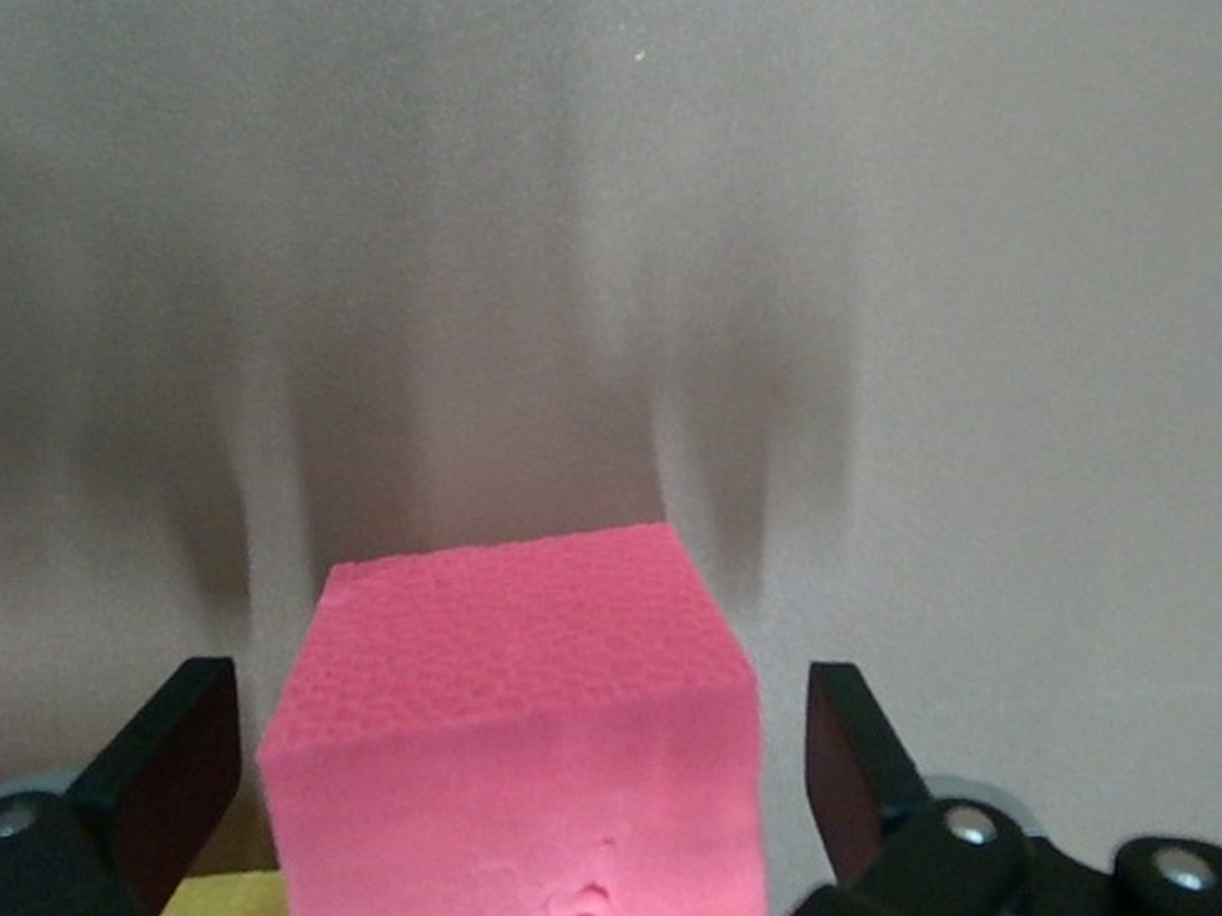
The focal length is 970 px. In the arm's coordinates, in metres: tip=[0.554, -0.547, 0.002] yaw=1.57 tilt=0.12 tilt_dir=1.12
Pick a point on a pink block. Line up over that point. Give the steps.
Pink block: at (506, 740)
Where the gripper would land: (522, 716)
Offset right in the image: about -0.003 m
Offset up in the image: about 0.024 m (measured parallel to the ground, though from here the point appears below the landing spot)
Image right, in the arm's axes = (cos(yaw), sin(yaw)) = (cos(1.57), sin(1.57)) = (0.001, 1.000)
Image up, in the arm's axes = (-sin(yaw), cos(yaw)) = (-1.000, 0.001)
Move = offset right * image right + offset up * image up = -0.003 * (0.001, 1.000) + 0.024 * (-1.000, 0.001) = (-0.024, -0.003) m
Target = tip + move = (0.554, -0.547) + (-0.024, -0.003) = (0.530, -0.550) m
Length of the move = sqrt((-0.024)^2 + (-0.003)^2) = 0.024 m
Lined up already (within 0.02 m)? 0.024 >= 0.02, so no
